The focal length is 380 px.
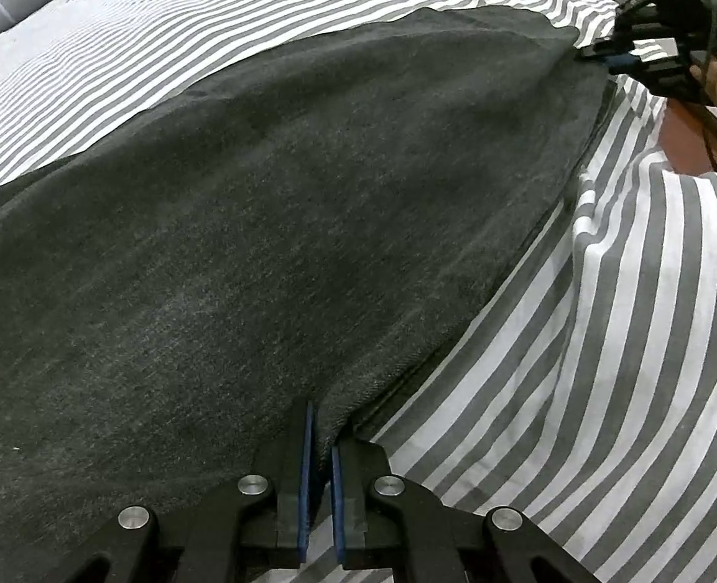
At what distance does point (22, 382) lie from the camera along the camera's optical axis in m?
0.101

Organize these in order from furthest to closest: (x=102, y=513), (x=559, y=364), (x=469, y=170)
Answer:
(x=469, y=170) → (x=559, y=364) → (x=102, y=513)

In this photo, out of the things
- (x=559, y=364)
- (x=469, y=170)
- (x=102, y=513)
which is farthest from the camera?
(x=469, y=170)

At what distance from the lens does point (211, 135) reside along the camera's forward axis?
14.7cm

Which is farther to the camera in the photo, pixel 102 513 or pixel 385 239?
pixel 385 239

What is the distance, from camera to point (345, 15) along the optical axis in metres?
0.239

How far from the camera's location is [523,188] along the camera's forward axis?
160 mm

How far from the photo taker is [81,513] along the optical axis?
86 millimetres

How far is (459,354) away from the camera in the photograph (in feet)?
0.431

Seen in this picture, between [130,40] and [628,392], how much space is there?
407 millimetres

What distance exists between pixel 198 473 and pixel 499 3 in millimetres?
444

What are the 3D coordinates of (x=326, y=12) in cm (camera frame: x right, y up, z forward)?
(-1.8, 22.2, 24.2)

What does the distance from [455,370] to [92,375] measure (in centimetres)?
12.9

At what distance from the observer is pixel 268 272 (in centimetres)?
13.1

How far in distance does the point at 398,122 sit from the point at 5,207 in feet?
0.644

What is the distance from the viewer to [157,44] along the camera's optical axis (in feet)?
0.728

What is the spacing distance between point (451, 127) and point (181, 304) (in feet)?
0.467

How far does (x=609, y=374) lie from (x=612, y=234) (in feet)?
0.201

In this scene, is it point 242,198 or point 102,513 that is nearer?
point 102,513

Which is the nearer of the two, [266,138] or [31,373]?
[31,373]

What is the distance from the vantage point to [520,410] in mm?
126

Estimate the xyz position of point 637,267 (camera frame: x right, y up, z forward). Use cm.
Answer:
(11.1, 1.1, 12.1)

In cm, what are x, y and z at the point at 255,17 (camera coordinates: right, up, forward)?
(-7.5, 22.0, 23.8)
